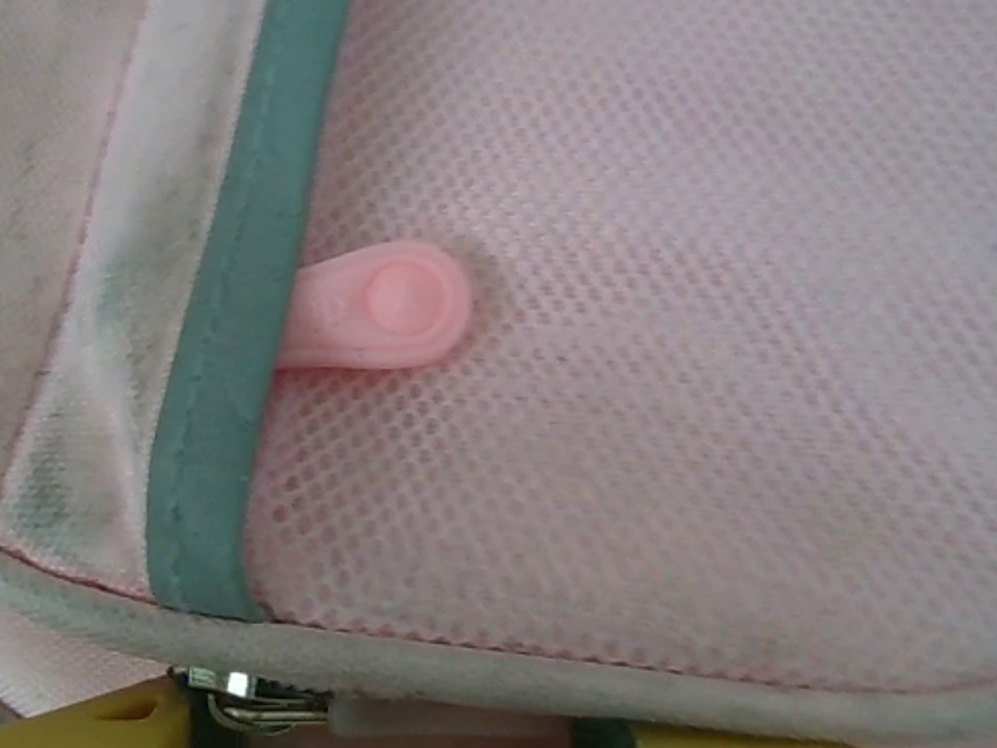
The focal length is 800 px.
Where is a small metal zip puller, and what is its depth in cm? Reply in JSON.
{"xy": [249, 706], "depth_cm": 8.1}
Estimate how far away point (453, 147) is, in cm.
8.0
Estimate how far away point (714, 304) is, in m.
0.078
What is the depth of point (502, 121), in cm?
8.0
